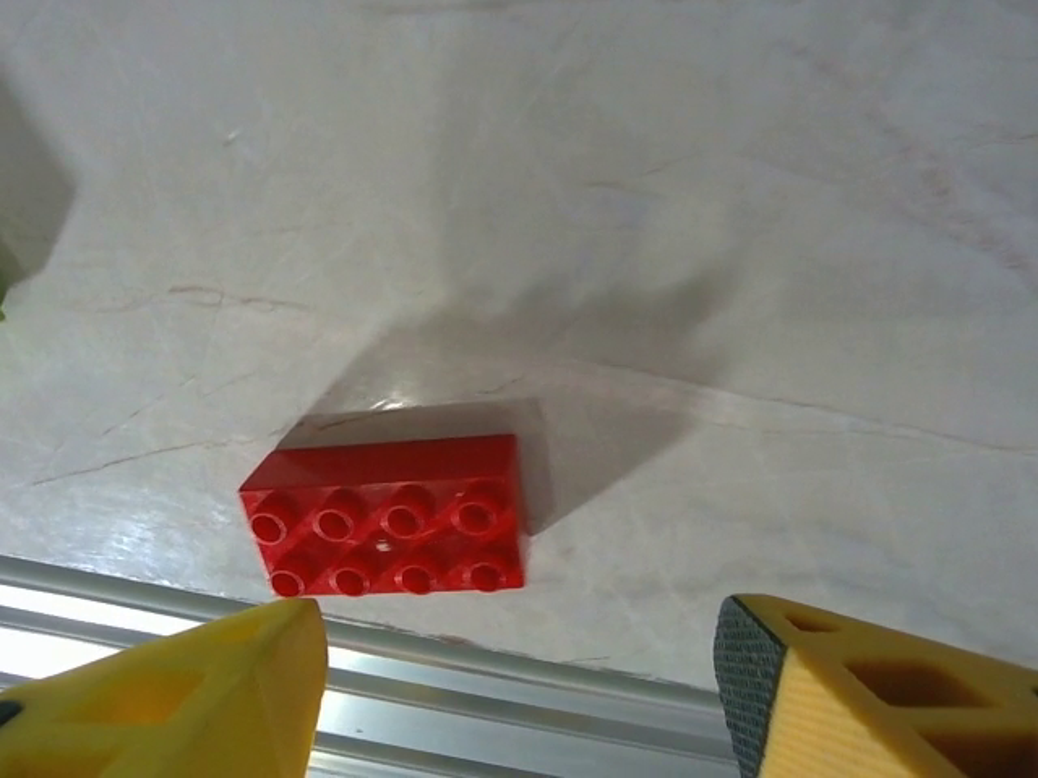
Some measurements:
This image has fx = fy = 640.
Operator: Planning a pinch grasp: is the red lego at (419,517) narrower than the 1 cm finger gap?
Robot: no
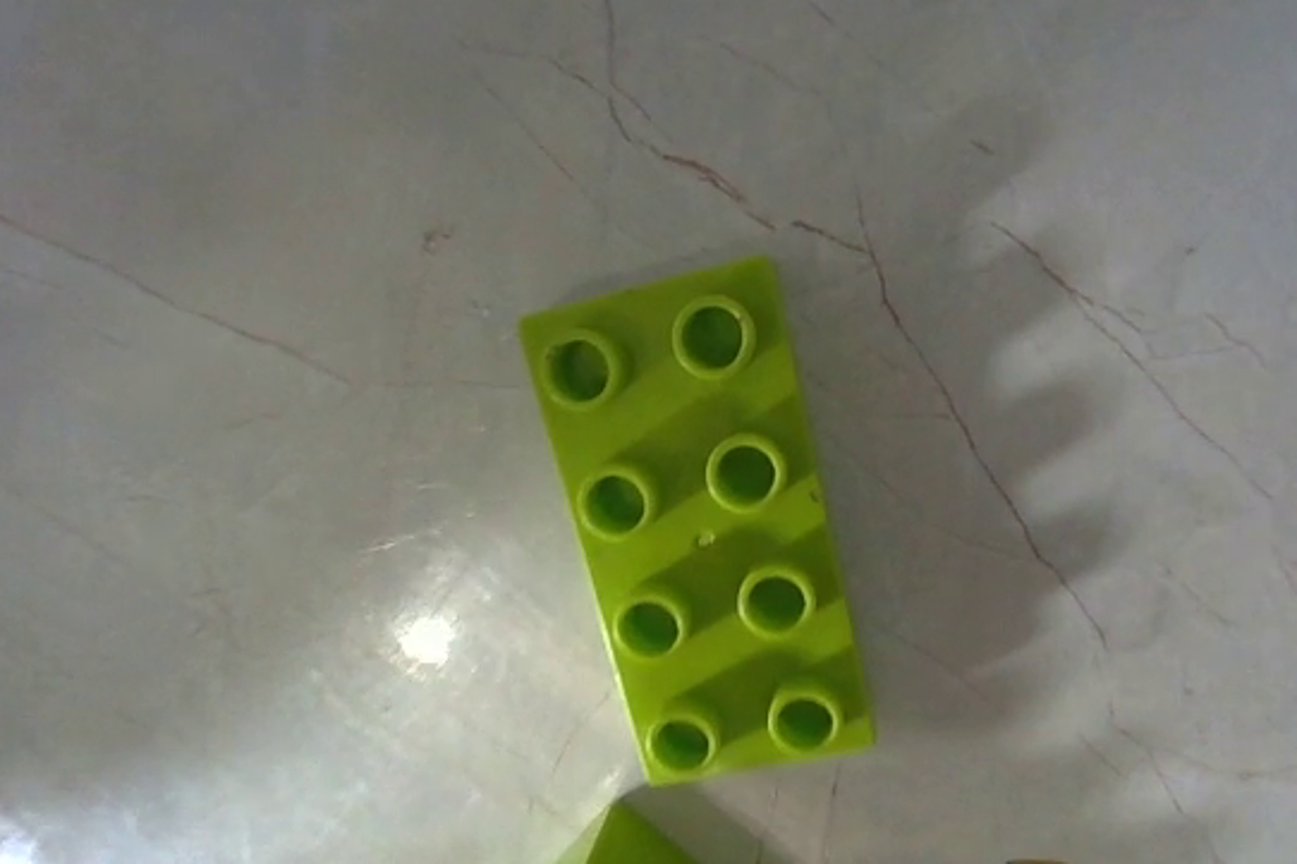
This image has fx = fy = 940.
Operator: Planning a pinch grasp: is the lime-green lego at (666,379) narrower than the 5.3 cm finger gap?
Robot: yes
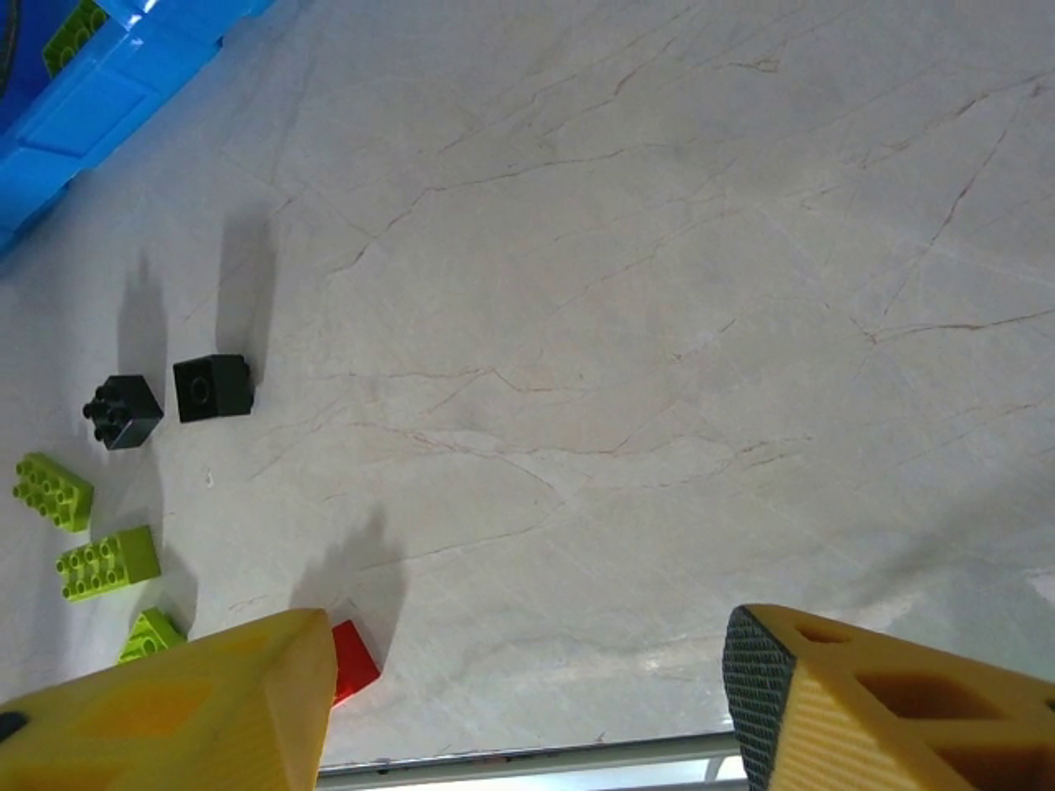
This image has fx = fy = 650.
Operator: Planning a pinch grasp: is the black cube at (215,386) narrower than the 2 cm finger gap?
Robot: no
